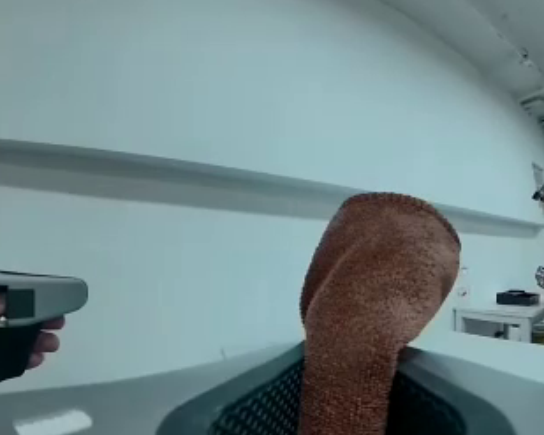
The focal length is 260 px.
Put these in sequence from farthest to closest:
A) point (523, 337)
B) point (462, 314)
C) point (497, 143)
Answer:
point (497, 143), point (462, 314), point (523, 337)

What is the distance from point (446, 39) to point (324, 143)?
1870 millimetres

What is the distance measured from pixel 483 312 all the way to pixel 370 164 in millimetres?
1210

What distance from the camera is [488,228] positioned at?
175.3 centimetres

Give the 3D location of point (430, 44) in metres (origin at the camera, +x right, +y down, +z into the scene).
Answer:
(1.229, -1.479, 1.709)

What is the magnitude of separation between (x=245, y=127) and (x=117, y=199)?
1.990 feet

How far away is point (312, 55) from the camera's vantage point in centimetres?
132.7

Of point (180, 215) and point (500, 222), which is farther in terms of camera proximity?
point (500, 222)

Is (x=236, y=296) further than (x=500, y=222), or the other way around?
(x=500, y=222)

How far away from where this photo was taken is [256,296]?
116.7 cm

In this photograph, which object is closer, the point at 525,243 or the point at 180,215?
the point at 180,215

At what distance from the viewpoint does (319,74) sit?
4.324ft

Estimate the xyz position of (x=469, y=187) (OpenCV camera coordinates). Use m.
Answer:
(1.373, -0.221, 1.523)

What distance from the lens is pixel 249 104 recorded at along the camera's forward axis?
117.9 centimetres

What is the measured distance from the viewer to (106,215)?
3.445ft

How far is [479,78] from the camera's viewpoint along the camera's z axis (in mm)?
1883

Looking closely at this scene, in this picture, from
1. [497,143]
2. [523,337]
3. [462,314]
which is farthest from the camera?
[497,143]

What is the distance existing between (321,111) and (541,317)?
1.85 m

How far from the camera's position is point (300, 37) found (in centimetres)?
132.6

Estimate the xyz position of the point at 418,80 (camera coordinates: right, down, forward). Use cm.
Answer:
(98.3, -100.0, 155.9)

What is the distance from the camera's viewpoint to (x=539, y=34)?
138.2cm

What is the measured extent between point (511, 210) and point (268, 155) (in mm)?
2105

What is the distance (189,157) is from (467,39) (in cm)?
254.7
